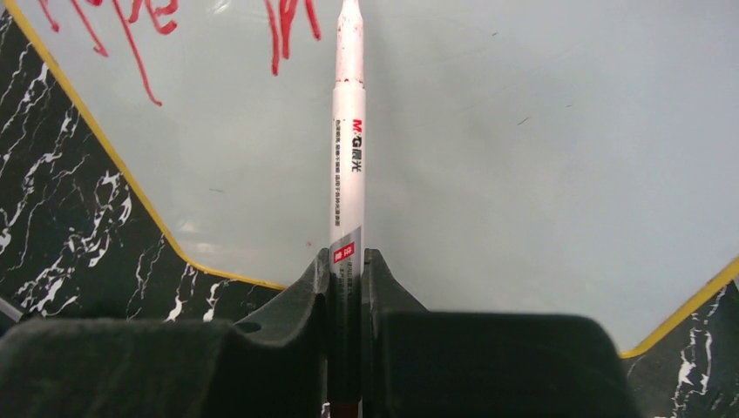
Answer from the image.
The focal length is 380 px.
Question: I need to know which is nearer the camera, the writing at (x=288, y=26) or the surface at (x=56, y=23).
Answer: writing at (x=288, y=26)

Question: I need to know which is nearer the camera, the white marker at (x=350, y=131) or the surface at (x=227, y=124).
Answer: white marker at (x=350, y=131)

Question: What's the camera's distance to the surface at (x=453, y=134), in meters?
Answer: 0.164

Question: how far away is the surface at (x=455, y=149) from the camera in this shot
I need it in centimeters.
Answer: 16.9

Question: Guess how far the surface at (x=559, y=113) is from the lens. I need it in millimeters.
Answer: 146

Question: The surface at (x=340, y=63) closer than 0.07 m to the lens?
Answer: no

